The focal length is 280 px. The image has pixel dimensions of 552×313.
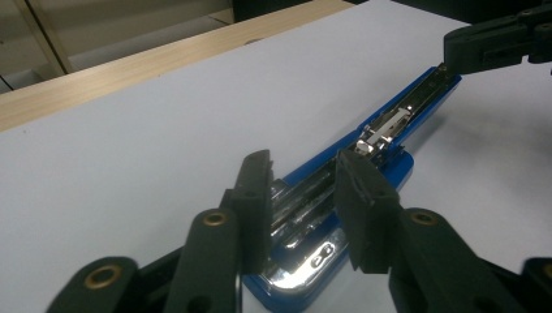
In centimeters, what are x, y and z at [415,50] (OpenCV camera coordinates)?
(16.9, -12.7, 33.5)

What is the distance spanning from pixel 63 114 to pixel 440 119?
1.016 feet

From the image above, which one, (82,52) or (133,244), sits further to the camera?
(82,52)

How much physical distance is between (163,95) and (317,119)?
5.27 inches

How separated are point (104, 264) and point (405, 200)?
0.167m

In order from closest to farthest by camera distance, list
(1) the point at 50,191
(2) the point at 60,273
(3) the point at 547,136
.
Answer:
(2) the point at 60,273 → (1) the point at 50,191 → (3) the point at 547,136

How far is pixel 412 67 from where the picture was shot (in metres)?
0.303

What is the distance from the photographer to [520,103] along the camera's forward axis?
0.863 feet

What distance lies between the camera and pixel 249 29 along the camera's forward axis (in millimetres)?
407

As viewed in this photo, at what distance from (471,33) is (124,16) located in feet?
4.577

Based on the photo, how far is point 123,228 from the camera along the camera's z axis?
0.506 feet

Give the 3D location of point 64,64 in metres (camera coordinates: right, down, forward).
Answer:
(-0.853, -0.371, 1.132)

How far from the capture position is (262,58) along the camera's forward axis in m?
0.302

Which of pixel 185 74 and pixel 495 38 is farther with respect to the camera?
pixel 185 74

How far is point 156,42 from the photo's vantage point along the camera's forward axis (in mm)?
1361

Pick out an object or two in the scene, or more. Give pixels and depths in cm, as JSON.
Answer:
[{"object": "stapler", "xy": [313, 257], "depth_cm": 13.2}]

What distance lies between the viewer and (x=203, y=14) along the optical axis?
4.820 feet

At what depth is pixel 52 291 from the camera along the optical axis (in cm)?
13.0
